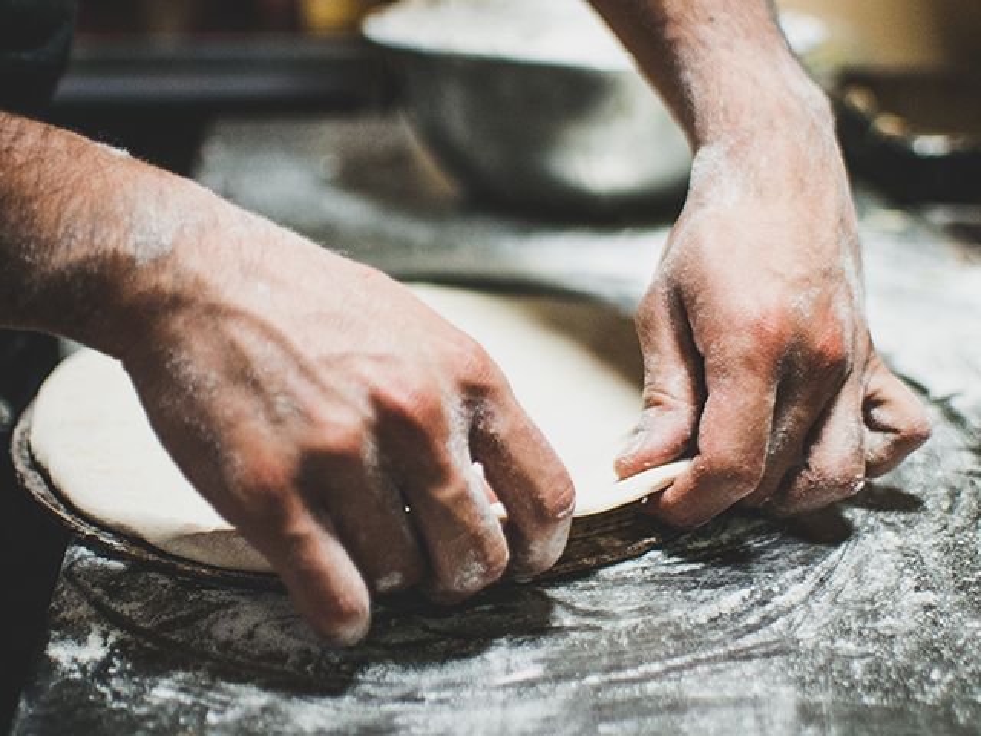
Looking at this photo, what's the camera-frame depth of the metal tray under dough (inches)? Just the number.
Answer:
23.4
